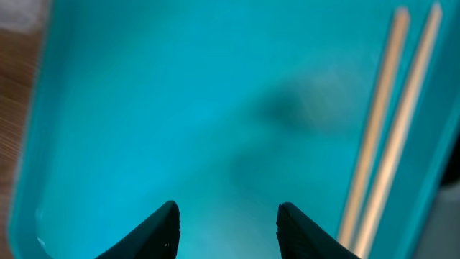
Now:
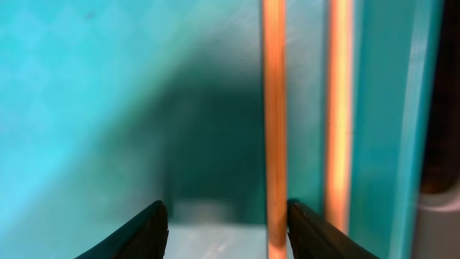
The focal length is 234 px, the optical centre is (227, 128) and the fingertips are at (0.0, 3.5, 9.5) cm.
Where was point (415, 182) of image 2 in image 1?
[435, 186]
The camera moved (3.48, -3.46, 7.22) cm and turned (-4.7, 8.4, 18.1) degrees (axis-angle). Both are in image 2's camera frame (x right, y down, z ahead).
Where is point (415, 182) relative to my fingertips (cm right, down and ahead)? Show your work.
Match in image 1: (435, 186)
Lens distortion: small
Corrected for the turn = (435, 186) rotated by (4.7, -8.4, -18.1) degrees = (384, 107)
Parallax in y = 107 − 182 = -75 px
Pixels from centre = 107 − 128 = -21 px
Depth = (focal length × move down − pixels from centre × move ahead) ÷ parallax = (234 × (-3.46) − (-21) × 7.22) ÷ (-75) = (-809.64 − (-151.62)) ÷ (-75) = -658.02 ÷ (-75) = 8.8 cm
Right of the camera = (x − centre x) × depth ÷ focal length = (415 − 227) × 8.8 ÷ 234 = 7.1 cm
Down from the camera = (y − centre y) × depth ÷ focal length = (182 − 128) × 8.8 ÷ 234 = 2.0 cm
Offset = (right, down, depth) − fingertips = (7.1, 2.0, 8.8) − (0.0, 3.5, 9.5) = (7.1, -1.5, -0.7) cm
Is that point where the fingertips would close? no
